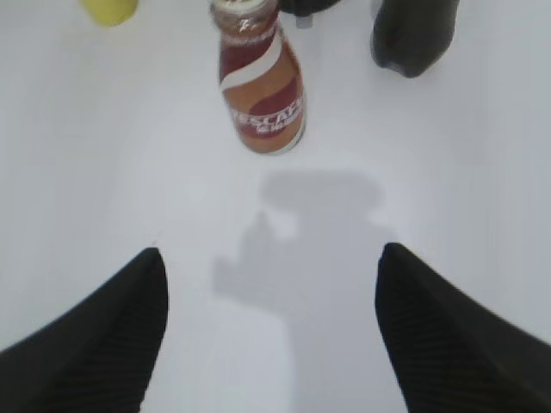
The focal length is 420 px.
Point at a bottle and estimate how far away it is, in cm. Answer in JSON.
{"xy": [411, 36], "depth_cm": 32.0}
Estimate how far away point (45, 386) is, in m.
0.062
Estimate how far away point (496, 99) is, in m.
0.339
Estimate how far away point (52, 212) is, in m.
0.347
